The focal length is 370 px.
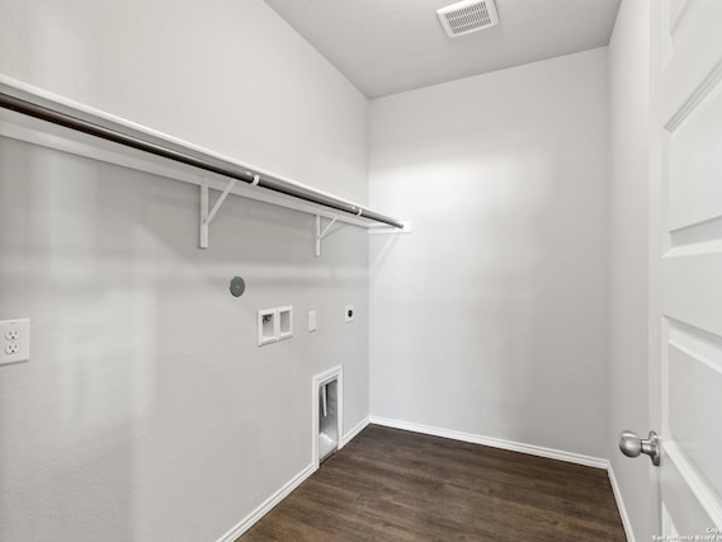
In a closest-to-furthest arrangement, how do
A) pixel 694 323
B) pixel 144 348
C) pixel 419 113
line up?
pixel 694 323, pixel 144 348, pixel 419 113

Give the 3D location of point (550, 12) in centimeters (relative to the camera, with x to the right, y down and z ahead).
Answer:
(104, -142, 205)

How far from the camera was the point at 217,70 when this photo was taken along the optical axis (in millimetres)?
1638

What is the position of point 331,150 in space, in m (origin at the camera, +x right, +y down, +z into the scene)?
(-0.20, -0.83, 2.56)

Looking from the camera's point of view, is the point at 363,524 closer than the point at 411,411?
Yes

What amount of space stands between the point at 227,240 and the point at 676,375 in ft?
5.19

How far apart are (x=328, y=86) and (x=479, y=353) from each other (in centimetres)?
215

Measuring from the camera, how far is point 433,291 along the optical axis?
2839mm

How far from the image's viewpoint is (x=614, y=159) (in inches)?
83.9

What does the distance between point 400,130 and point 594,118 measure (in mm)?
1319

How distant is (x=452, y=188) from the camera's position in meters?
2.78

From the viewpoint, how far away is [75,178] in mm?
1125

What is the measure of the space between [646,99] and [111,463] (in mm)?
2296

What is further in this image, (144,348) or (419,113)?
(419,113)

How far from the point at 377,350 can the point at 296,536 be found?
1.50m

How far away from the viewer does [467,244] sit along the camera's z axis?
2.73m

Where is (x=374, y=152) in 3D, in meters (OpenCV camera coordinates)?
(0.11, -0.97, 3.06)

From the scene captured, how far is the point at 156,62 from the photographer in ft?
4.49

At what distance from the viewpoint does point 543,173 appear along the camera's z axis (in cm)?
252

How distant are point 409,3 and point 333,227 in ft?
4.35

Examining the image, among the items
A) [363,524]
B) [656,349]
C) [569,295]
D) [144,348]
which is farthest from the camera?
[569,295]

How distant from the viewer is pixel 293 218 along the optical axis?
213 cm

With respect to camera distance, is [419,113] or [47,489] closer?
[47,489]
